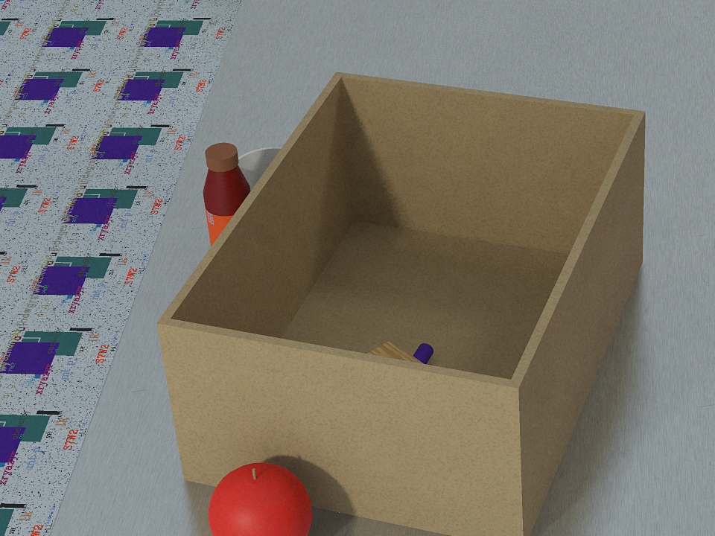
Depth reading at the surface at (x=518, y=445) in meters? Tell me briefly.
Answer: The camera is 1.43 m from the surface at (x=518, y=445).
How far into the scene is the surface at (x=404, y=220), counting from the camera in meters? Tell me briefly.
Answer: Close to 1.86 m.
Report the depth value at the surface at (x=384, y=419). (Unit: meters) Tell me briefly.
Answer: Around 1.47 m.
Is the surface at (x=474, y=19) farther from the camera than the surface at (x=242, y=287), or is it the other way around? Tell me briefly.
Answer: The surface at (x=474, y=19).
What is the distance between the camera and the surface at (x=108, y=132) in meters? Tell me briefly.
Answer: Around 3.26 m.
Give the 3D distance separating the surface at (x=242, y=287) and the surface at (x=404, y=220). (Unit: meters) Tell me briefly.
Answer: Straight line: 0.28 m.
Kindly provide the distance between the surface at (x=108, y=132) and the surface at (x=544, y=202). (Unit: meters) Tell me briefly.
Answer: 1.61 m or so.
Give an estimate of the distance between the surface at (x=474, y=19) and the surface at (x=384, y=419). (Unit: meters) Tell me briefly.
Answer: That's roughly 0.84 m.
